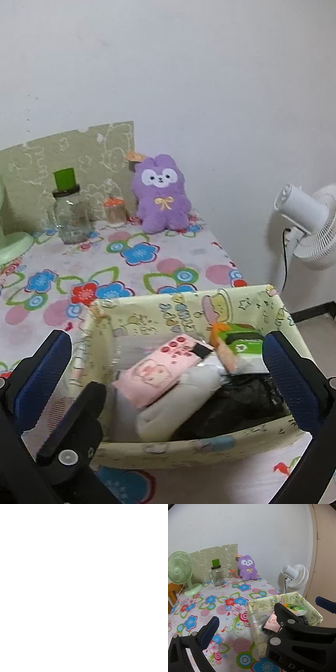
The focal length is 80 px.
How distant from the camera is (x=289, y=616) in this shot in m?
0.07

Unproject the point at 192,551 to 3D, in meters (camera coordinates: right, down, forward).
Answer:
(-0.471, -0.309, 0.460)

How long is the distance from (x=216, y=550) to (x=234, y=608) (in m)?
0.49

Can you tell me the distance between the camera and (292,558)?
823 mm

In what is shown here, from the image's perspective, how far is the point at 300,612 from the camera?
208mm

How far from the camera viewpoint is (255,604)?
228mm

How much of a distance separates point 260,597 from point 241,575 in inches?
10.39

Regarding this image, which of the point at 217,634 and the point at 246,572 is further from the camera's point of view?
the point at 246,572

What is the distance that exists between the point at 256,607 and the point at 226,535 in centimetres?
59.6

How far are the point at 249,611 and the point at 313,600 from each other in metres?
1.23

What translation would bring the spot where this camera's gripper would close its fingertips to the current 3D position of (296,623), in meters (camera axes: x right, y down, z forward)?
(0.039, -0.015, -0.071)

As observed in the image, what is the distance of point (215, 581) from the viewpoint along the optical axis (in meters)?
0.51

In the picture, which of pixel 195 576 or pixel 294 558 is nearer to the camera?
pixel 195 576

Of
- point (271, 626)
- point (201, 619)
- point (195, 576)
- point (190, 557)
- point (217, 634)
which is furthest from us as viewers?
point (195, 576)

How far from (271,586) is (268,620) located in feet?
1.10

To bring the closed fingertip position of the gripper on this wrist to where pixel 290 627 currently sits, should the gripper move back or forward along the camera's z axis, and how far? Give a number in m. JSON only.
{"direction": "back", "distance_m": 0.074}

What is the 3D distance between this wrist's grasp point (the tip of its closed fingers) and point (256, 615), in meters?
0.13

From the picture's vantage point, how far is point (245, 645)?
196 millimetres

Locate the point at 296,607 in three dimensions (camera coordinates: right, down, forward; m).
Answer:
(0.142, 0.061, 0.219)

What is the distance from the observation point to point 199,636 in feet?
0.19

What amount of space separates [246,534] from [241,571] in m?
0.33

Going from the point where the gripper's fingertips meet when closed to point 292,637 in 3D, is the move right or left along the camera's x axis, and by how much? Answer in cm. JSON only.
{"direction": "right", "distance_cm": 3.3}

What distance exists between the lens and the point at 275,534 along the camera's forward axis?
631 mm

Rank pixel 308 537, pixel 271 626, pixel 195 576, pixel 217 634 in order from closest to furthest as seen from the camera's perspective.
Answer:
1. pixel 271 626
2. pixel 217 634
3. pixel 195 576
4. pixel 308 537

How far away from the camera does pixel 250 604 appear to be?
0.22 metres

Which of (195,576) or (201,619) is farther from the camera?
(195,576)

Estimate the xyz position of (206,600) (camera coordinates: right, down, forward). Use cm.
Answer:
(-26.0, 6.6, 39.4)
